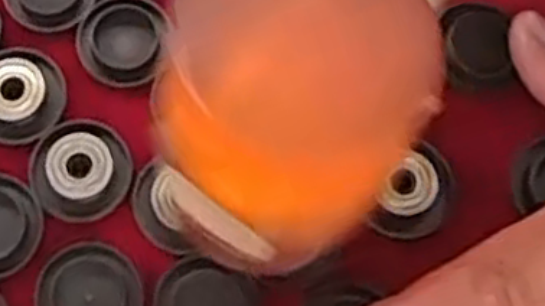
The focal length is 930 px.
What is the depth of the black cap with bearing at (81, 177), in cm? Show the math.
Edge pixels: (28, 169), (134, 169)
Real size ≈ 3.5 cm
Apparent size = 134 - 28 = 106 px
Distance from the camera = focal length * real size / apparent size = 930 * 3.5 / 106 = 30.7 cm
